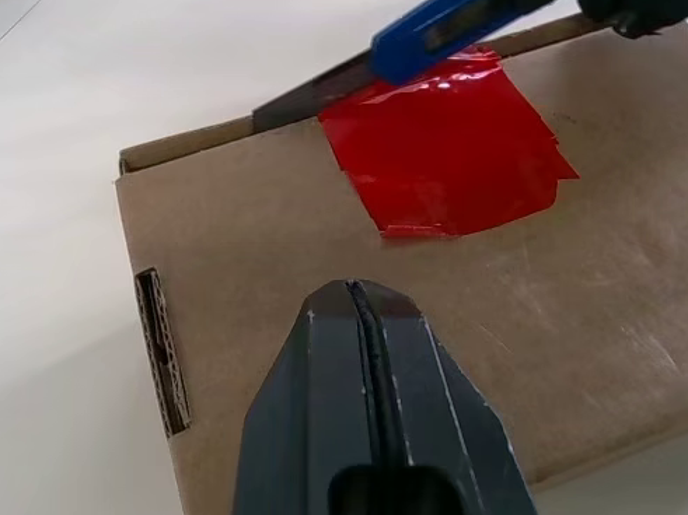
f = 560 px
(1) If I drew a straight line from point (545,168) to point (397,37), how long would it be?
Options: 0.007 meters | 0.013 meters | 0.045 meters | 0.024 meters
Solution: 0.045 meters
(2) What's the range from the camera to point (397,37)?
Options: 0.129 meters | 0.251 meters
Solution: 0.129 meters
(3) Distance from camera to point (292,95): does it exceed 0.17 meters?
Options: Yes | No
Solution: No
